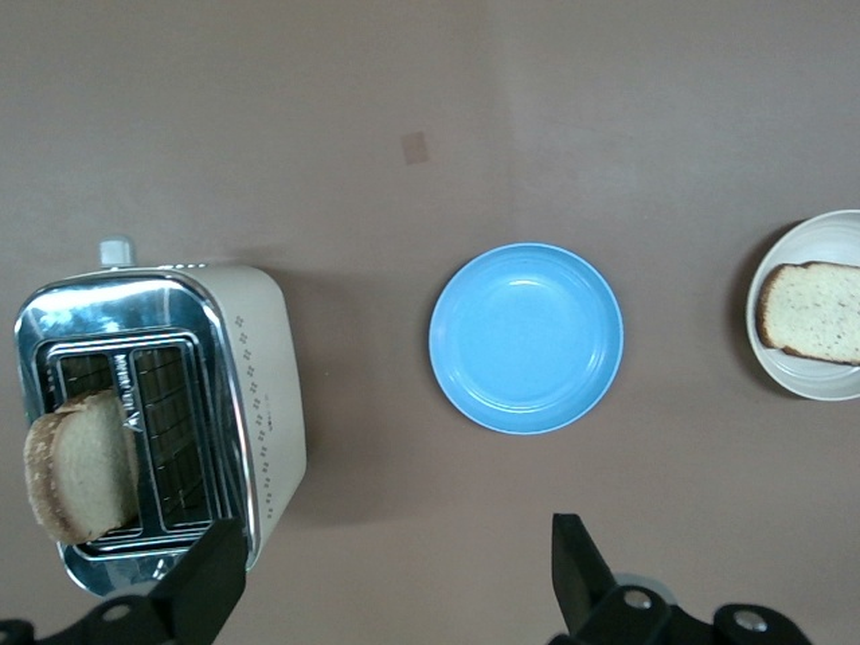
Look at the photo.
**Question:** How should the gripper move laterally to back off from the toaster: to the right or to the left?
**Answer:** Right

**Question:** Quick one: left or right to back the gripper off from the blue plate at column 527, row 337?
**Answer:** Left

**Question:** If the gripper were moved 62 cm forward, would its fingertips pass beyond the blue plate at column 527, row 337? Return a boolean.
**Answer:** True

